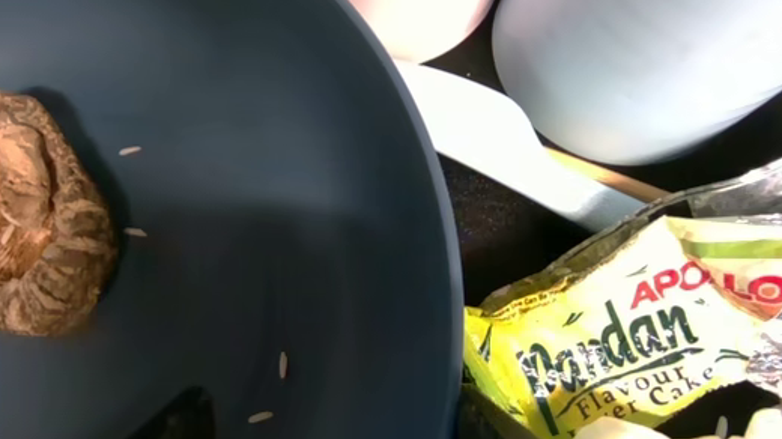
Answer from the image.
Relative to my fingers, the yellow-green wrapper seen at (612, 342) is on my right.
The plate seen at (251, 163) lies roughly 3 inches from the fingertips.
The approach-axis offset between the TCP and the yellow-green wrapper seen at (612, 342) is 1 inch.
